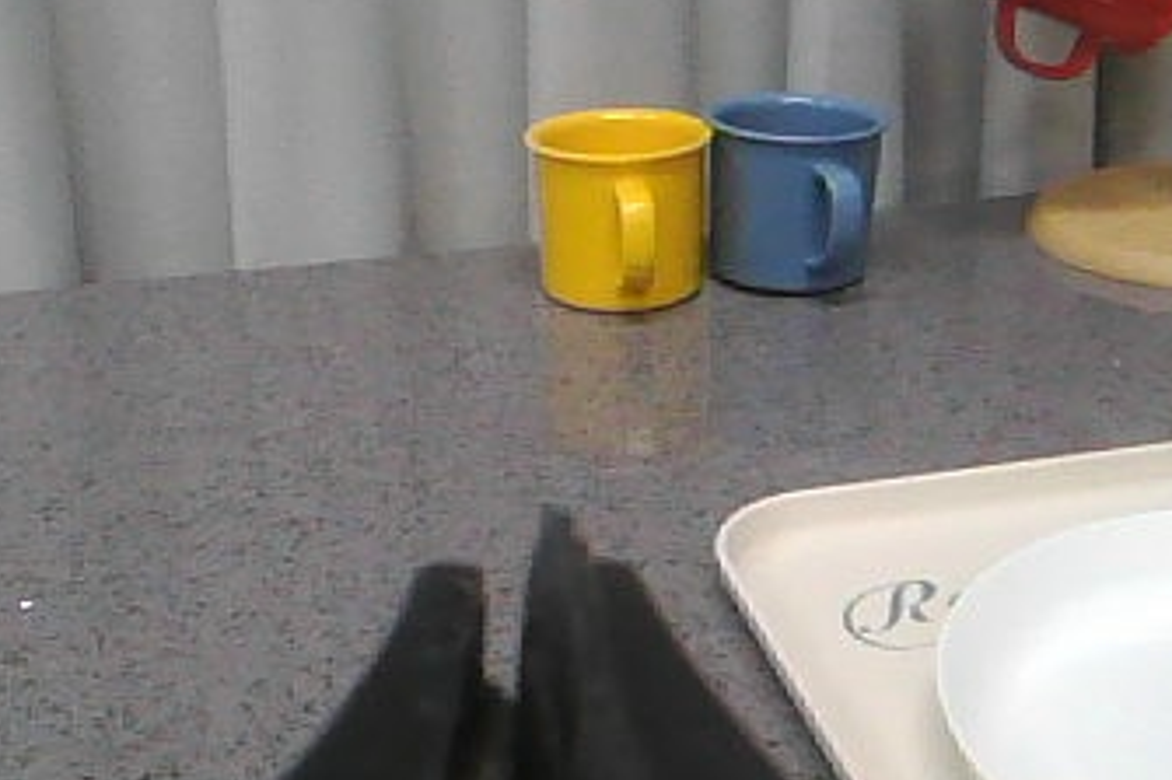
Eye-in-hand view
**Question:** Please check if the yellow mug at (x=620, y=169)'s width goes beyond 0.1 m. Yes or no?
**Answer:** No

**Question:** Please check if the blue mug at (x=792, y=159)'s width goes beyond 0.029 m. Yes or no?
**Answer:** Yes

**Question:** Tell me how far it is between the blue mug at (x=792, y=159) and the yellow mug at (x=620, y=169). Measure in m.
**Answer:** 0.071

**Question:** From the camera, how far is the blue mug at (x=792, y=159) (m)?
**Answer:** 0.680

